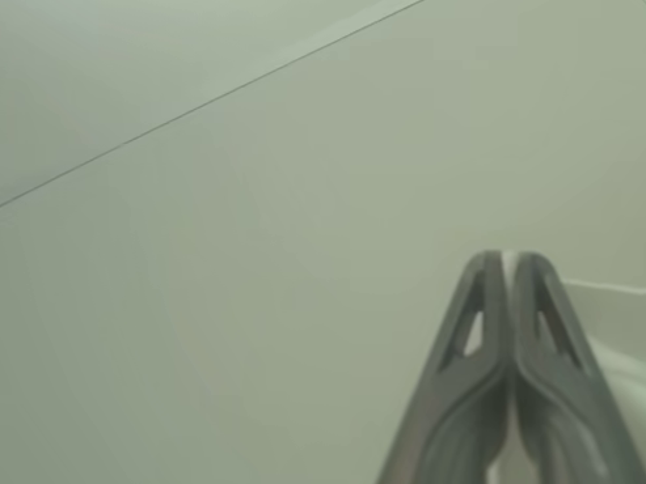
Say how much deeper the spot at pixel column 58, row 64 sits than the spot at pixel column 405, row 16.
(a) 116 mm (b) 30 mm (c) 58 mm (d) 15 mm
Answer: (a) 116 mm
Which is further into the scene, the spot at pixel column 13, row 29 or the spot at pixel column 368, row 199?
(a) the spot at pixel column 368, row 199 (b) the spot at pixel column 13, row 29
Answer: (b) the spot at pixel column 13, row 29
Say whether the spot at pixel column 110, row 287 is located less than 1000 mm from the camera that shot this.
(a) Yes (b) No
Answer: (a) Yes
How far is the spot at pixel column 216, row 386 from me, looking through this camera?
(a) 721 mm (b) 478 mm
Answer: (b) 478 mm
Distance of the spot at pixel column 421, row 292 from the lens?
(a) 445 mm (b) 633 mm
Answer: (a) 445 mm
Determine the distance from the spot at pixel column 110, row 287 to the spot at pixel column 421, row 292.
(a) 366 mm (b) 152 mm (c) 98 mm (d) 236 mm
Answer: (d) 236 mm
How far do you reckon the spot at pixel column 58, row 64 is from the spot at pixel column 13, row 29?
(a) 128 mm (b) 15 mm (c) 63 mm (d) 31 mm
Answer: (c) 63 mm
